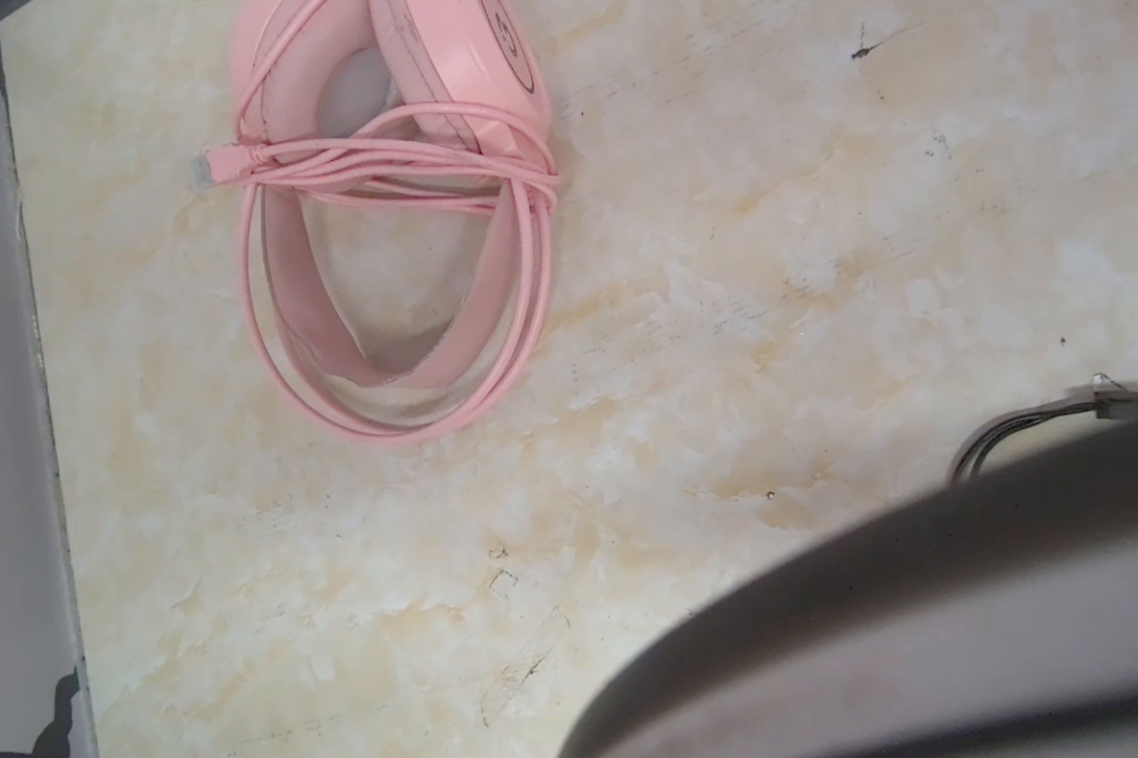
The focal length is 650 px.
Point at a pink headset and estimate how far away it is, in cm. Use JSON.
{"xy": [447, 152], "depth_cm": 27.4}
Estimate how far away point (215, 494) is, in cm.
39.3
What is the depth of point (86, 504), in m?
0.419
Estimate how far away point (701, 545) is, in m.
0.316
